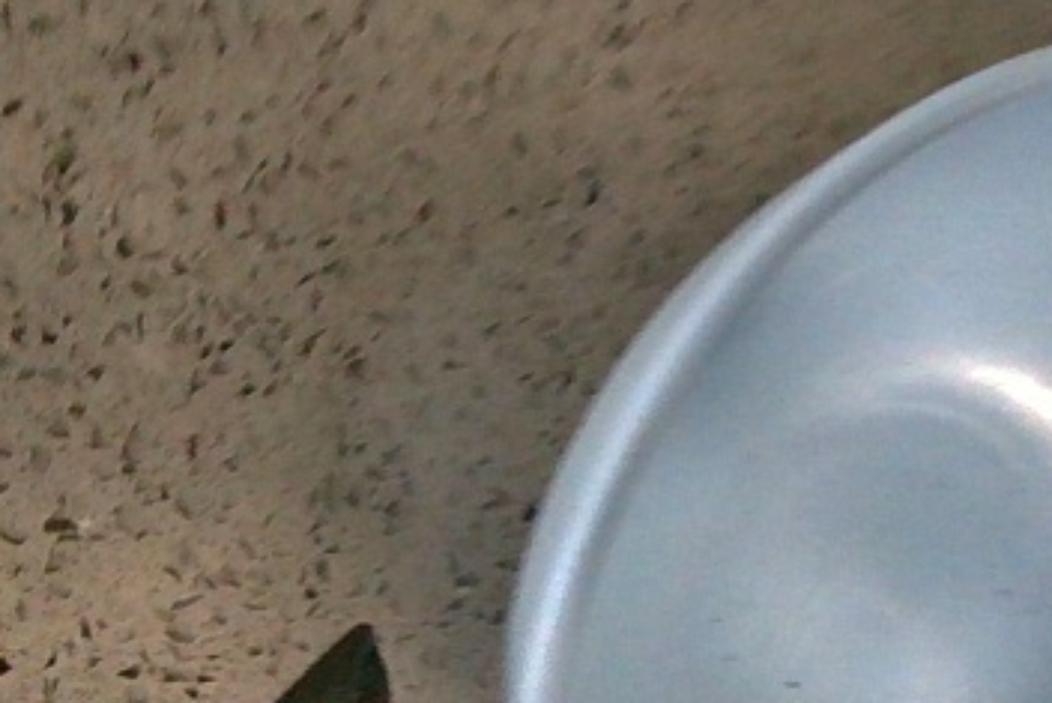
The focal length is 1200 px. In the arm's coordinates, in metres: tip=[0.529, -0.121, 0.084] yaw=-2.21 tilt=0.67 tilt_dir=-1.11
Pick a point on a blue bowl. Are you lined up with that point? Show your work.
Blue bowl: pixel (1005, 635)
Where the gripper would land if it went straight down: (538, 603)
Error right in the picture ≈ 0.065 m
Error up in the picture ≈ -0.005 m
Picture right, in the arm's axes = (cos(yaw), sin(yaw)) = (cos(-2.21), sin(-2.21)) = (-0.597, -0.803)
Picture up, in the arm's axes = (-sin(yaw), cos(yaw)) = (0.803, -0.597)
Move = error right × picture right + error up × picture up = 0.065 × (-0.597, -0.803) + (-0.005) × (0.803, -0.597) = (-0.043, -0.049) m
New position = tip + move = (0.529, -0.121) + (-0.043, -0.049) = (0.486, -0.170) m
Distance to move = √((-0.043)² + (-0.049)²) = 0.065 m
Lined up (within 0.02 m)? 0.065 ≥ 0.02, so no
